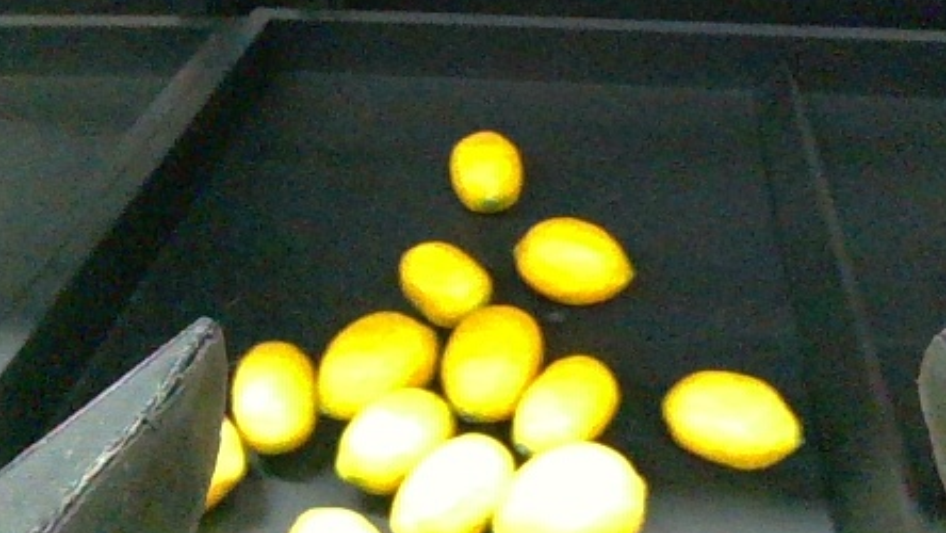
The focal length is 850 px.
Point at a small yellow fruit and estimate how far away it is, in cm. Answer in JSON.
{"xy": [727, 416], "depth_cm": 51.8}
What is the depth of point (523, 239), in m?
0.73
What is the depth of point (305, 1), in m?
0.98
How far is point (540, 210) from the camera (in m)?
0.76
